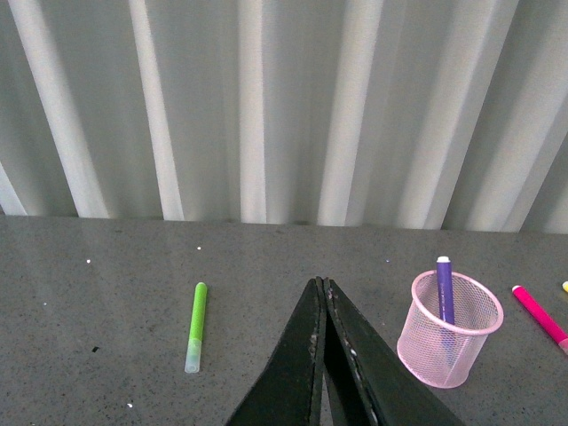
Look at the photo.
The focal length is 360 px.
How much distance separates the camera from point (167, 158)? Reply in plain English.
Roughly 22.7 inches from the viewpoint.
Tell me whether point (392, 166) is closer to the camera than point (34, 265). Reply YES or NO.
NO.
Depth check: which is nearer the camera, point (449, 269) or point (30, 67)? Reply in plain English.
Pretty sure it's point (449, 269).
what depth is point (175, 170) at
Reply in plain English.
Estimated at 23.1 inches.
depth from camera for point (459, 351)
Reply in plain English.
Around 13.7 inches.
